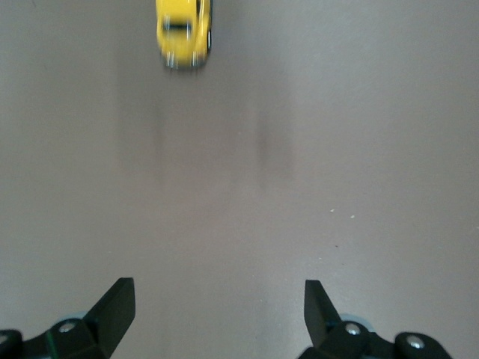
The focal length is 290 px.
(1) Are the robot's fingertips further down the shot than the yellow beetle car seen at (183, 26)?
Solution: Yes
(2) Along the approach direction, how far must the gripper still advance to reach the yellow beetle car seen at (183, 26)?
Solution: 3.4 in
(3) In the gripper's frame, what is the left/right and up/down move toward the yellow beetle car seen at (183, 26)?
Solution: Left by 1.3 in / up by 6.8 in
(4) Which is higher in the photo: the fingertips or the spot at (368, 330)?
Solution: The fingertips
